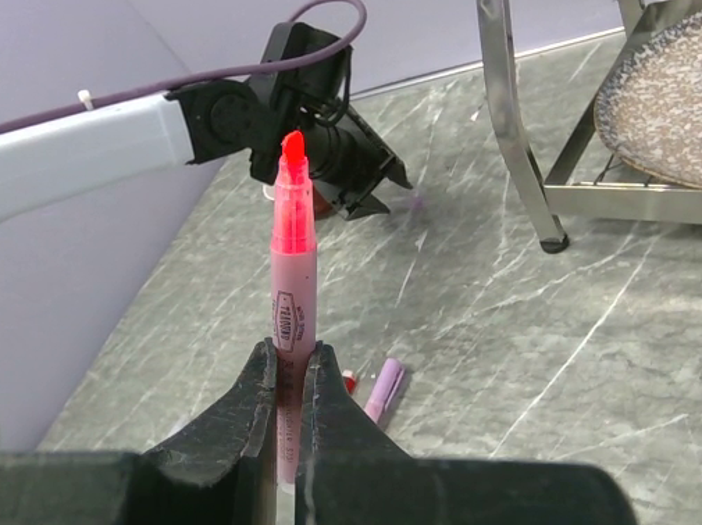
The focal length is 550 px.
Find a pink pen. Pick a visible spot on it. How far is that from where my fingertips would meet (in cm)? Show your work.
Where the fingertips would meet: pixel (295, 358), depth ≈ 14.9 cm
Pink pen: pixel (294, 245), depth ≈ 12.2 cm
Forward = object depth − fingertip depth = 12.2 − 14.9 = -2.7 cm
Right of the fingertips ≈ 0.1 cm
Down from the fingertips ≈ -2.8 cm
Straight-line distance = √(forward² + right² + down²) = √((-2.7)² + 0.1² + (-2.8)²) = 3.9 cm
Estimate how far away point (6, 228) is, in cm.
77.5
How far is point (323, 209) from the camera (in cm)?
70.0
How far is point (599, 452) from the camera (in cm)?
36.1
